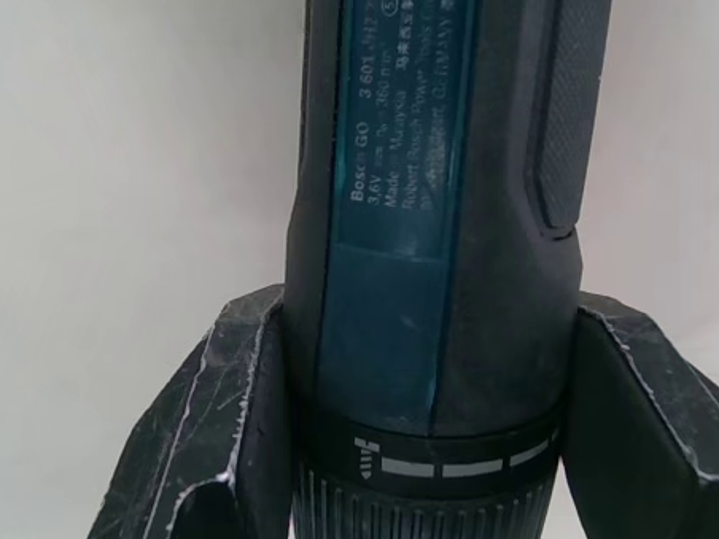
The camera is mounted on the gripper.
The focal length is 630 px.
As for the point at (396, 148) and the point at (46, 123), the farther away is the point at (46, 123).
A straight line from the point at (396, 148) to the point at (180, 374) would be 3cm long.
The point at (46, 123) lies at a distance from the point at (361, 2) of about 5cm.
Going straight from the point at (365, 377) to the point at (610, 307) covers 3cm.
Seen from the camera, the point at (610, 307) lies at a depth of 8cm.
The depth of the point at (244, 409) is 7cm.
